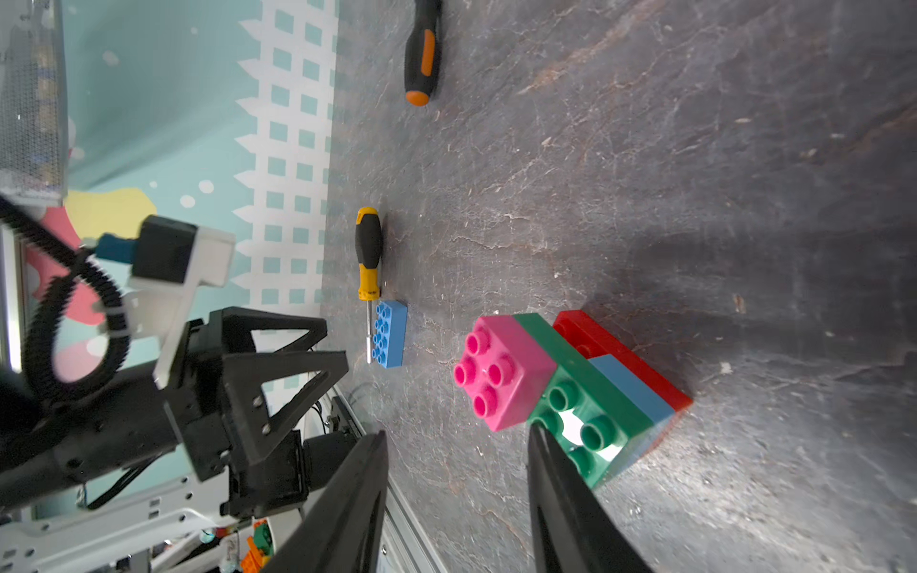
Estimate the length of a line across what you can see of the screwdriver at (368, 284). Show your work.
Physical size ≈ 18.9 cm
Edges: (368, 207), (368, 363)
Size in pixels = 363 − 207 = 156 px
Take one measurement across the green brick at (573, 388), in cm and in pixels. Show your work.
Physical size ≈ 2.9 cm
Edges: (541, 422), (594, 366)
Size in pixels = √((594 − 541)² + (422 − 366)²) = 77 px
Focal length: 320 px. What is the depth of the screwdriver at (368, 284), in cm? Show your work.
Distance from the camera = focal length × physical size ÷ size in pixels = 320 × 18.9 ÷ 156 = 38.8 cm
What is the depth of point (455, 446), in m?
0.275
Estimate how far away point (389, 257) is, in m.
0.391
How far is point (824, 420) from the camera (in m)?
0.109
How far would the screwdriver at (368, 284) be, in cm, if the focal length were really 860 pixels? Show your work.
Distance from the camera = focal length × physical size ÷ size in pixels = 860 × 18.9 ÷ 156 = 104.2 cm
